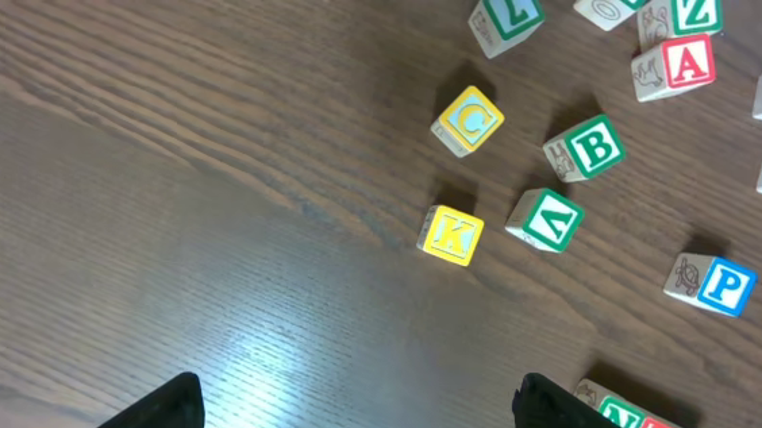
Tell me if the tool tip is pointed at the yellow-topped cube seen at column 470, row 119 with no more than 4.3 cm of miss.
no
How far away is the wooden cube seen at column 674, row 68 from the hand's fingertips, in cm? Number only.
29.2
You're trying to reach the block seen at column 453, row 228. Move left or right?
right
How far ahead along the tool axis is the yellow-topped cube seen at column 470, row 119 from the TCP, in cm? Number only.
19.9
